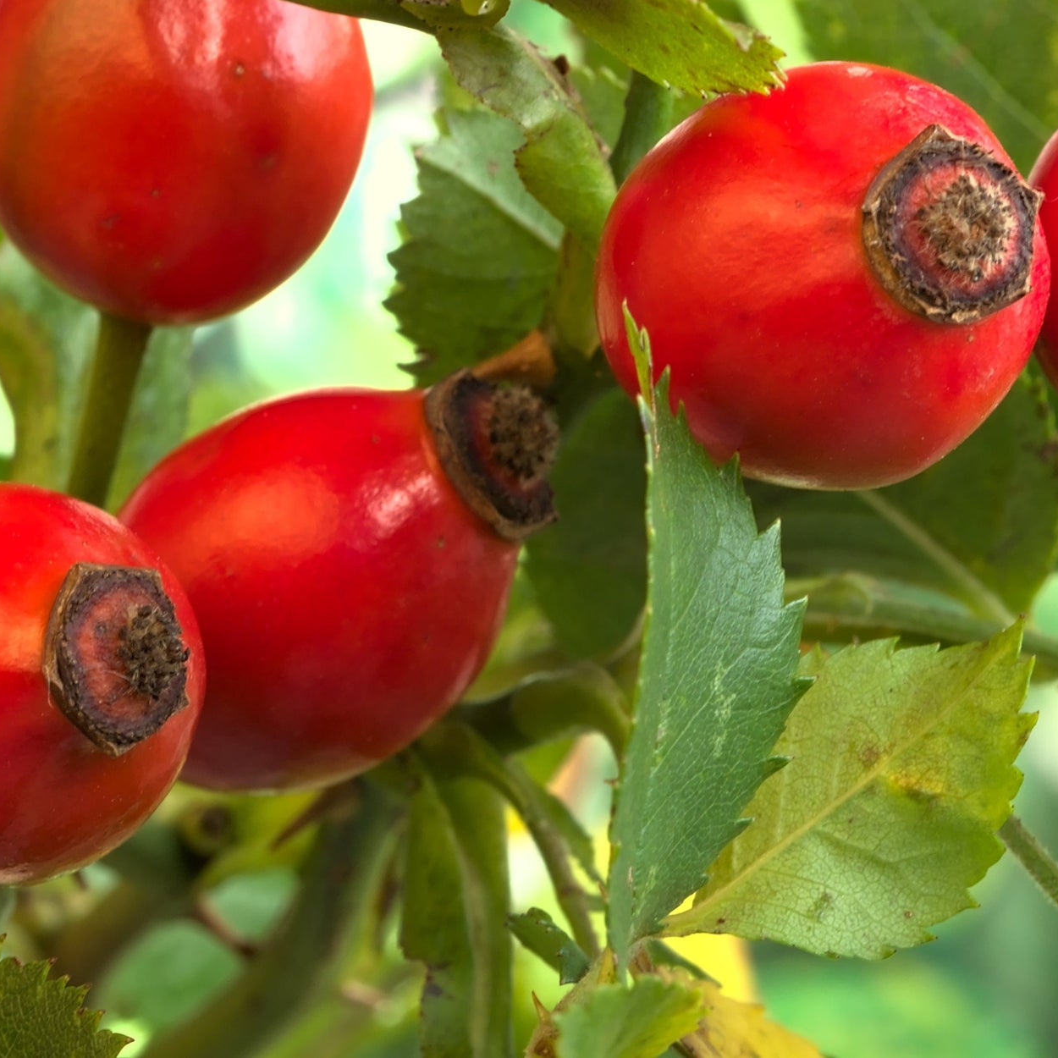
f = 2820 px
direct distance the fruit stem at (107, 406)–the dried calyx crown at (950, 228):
0.051 m
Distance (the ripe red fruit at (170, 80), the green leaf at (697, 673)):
0.039 m
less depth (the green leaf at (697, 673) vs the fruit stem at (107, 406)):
the green leaf
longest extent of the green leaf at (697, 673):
0.023 m
